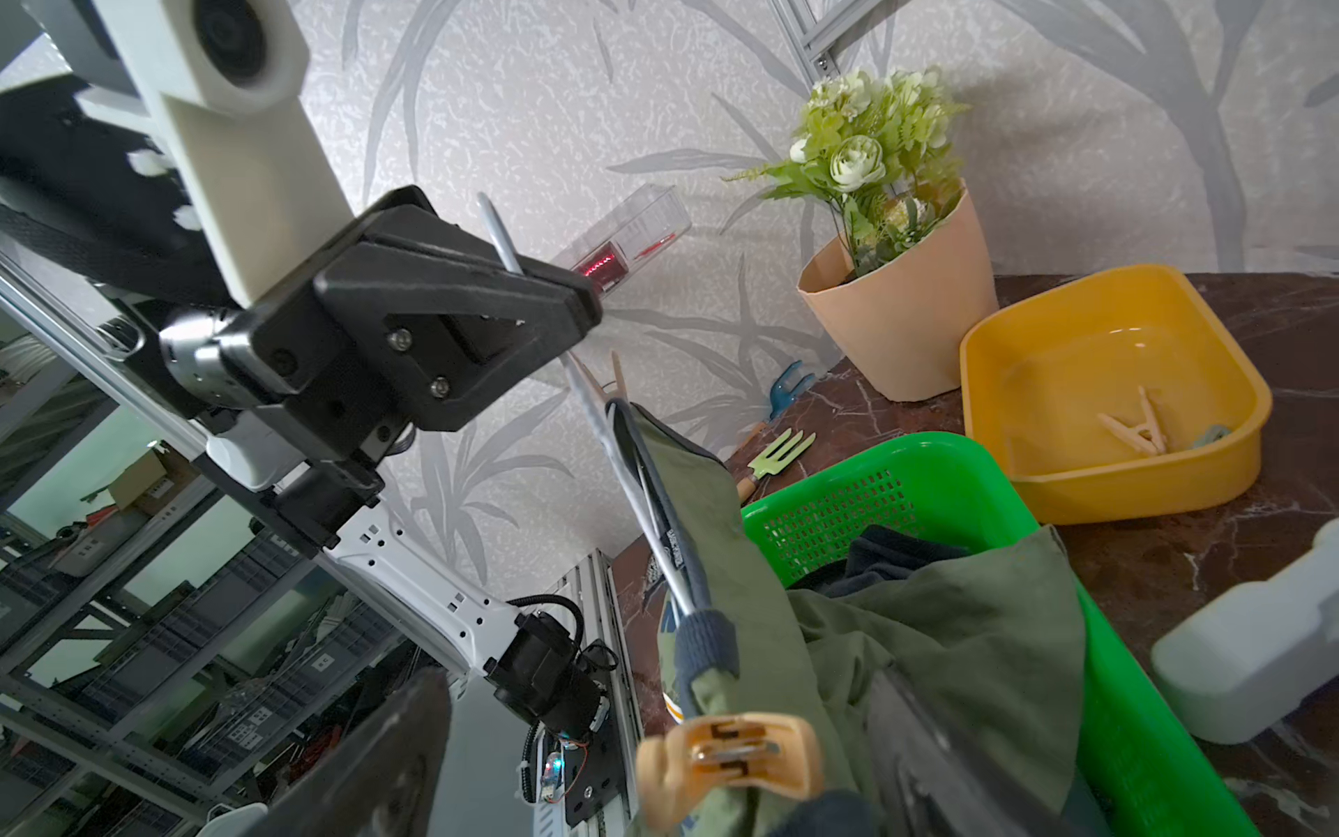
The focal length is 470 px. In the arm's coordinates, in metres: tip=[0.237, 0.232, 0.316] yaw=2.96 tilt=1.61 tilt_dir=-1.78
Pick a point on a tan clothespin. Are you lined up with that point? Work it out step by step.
Tan clothespin: at (755, 748)
Spot straight below the gripper: (714, 749)
Error right in the image ≈ 0.008 m
Error up in the image ≈ 0.001 m
Image right, in the arm's axes = (cos(yaw), sin(yaw)) = (cos(2.96), sin(2.96)) = (-0.984, 0.181)
Image up, in the arm's axes = (-sin(yaw), cos(yaw)) = (-0.181, -0.984)
Move = error right × image right + error up × image up = 0.008 × (-0.984, 0.181) + 0.001 × (-0.181, -0.984) = (-0.008, 0.000) m
Target = tip + move = (0.237, 0.232) + (-0.008, 0.000) = (0.229, 0.232) m
Length of the move = √((-0.008)² + 0.000²) = 0.008 m
Lined up (within 0.02 m)? 0.008 < 0.02, so yes
